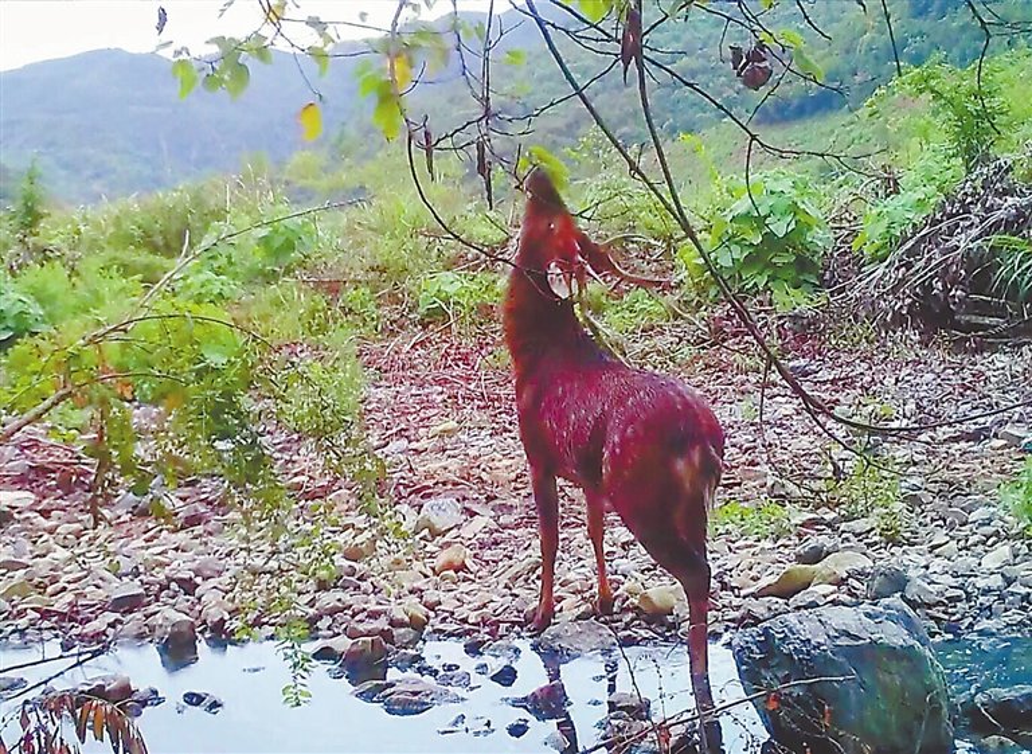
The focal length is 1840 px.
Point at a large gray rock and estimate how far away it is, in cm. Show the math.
Pixel: (857, 703)
Opposite edges: (734, 655), (949, 703)
Apparent size = sqrt((949 - 734)**2 + (703 - 655)**2) = 220 px
Real size ~ 58.6 cm
Distance from the camera = focal length * real size / apparent size = 1840 * 58.6 / 220 = 490.1 cm
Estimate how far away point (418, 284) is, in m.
7.07
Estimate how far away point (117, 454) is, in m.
4.64
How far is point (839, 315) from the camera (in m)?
7.16
